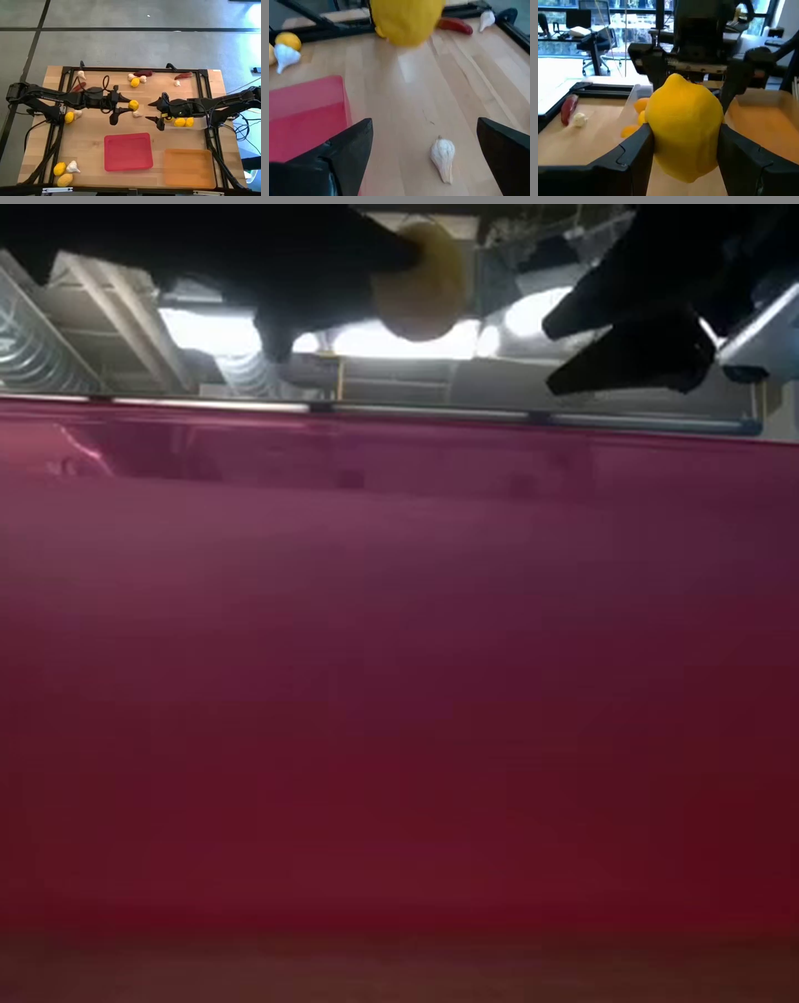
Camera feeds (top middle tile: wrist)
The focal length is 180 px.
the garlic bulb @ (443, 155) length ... 2 inches.
